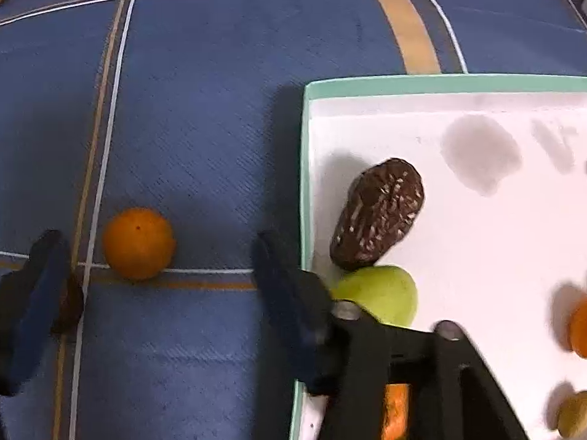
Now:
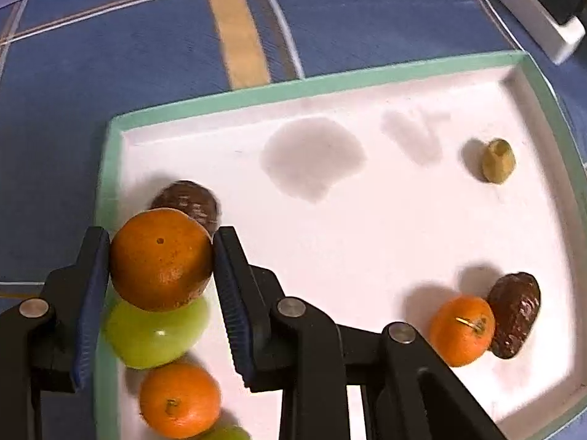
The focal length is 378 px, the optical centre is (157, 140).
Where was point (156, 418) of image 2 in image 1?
hidden
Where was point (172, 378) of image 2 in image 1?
hidden
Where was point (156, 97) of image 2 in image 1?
[331, 70]
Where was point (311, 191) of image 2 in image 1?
[485, 184]
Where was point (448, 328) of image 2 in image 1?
out of view
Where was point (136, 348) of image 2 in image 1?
hidden
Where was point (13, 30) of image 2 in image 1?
out of view
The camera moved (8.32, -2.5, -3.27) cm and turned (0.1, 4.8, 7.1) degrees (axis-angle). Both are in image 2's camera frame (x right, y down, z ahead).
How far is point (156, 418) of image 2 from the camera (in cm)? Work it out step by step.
Same point in image 1: hidden, so can't triangulate
Depth by eye: about 13.5 cm
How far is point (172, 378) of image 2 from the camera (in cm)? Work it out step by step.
Same point in image 1: hidden, so can't triangulate
Depth by eye: about 14.2 cm
